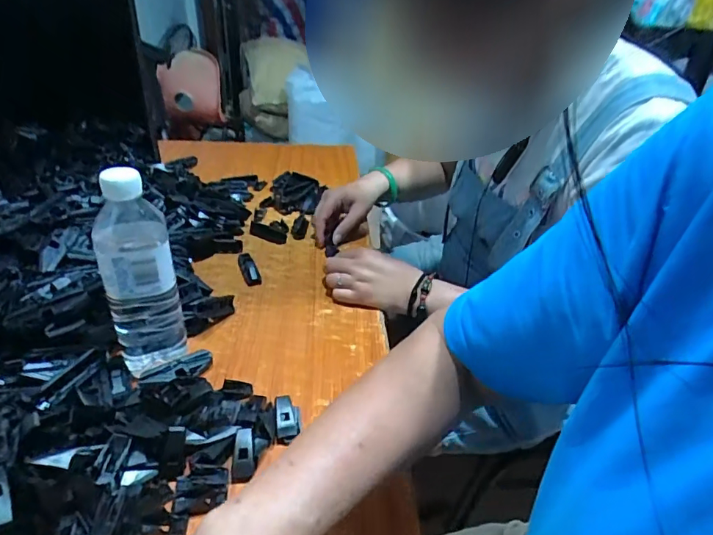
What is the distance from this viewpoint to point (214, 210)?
0.78 m

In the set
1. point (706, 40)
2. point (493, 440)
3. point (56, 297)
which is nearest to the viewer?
point (56, 297)

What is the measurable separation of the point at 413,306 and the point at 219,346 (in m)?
0.24

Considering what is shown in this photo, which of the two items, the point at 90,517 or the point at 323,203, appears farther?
the point at 323,203

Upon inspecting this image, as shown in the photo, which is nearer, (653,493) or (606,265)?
(653,493)

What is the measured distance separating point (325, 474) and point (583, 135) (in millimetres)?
456

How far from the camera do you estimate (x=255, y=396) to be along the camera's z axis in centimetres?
47.7

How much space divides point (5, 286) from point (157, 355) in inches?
6.25

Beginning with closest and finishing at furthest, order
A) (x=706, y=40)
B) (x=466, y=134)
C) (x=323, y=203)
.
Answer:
(x=323, y=203) → (x=466, y=134) → (x=706, y=40)

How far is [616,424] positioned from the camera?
22.5 centimetres

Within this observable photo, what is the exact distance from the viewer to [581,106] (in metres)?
0.55

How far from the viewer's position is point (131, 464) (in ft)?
1.29

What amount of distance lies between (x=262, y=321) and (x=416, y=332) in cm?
27.7

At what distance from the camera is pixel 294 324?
23.56 inches

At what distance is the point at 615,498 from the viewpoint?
0.714ft

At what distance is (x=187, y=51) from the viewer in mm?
2549

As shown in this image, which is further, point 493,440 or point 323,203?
point 323,203

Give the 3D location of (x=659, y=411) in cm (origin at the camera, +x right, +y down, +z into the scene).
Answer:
(13.4, 6.4, 20.5)

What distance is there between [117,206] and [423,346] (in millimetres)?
299

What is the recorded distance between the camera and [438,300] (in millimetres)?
608

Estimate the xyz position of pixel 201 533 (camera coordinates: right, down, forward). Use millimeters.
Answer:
(-88, 152, 278)

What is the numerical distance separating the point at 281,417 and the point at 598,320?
0.31 meters

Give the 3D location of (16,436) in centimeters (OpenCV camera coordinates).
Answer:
(-25.6, 12.8, 37.3)
